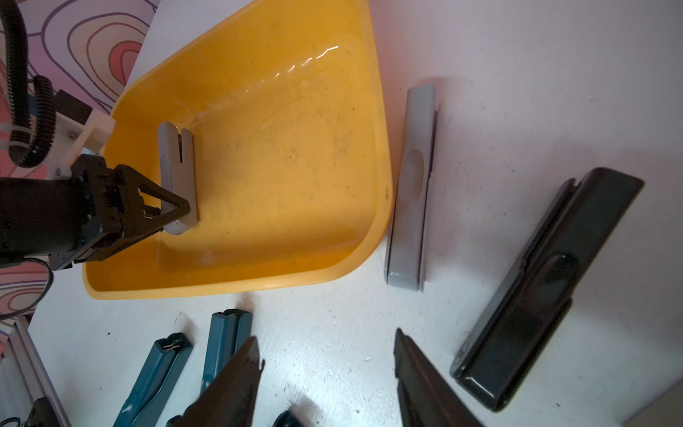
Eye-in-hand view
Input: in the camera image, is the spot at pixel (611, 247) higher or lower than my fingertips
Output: higher
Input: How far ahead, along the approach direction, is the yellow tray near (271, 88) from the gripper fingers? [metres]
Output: 0.271 m
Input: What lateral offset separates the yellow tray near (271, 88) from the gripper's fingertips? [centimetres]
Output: 8.0 cm to the left
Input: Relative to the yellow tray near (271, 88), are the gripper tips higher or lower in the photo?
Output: lower
